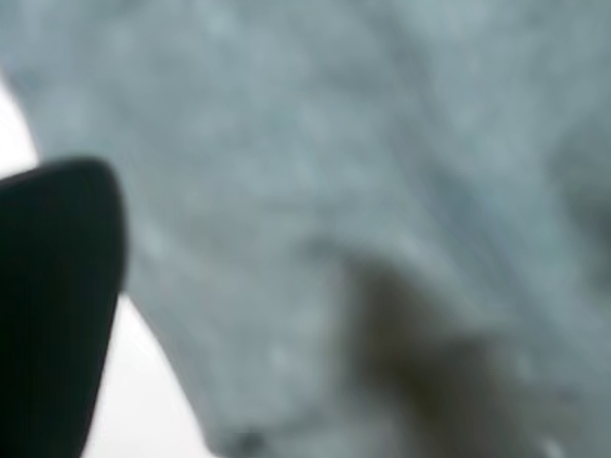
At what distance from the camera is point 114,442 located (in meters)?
0.228

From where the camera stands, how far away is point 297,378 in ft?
0.548

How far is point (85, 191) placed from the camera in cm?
9.4

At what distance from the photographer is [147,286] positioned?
18.8cm

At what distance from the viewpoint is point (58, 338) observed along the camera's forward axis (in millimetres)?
90

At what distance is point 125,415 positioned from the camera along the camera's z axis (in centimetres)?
21.9

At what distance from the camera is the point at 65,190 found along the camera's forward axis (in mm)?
92

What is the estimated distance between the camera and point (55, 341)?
0.089 meters
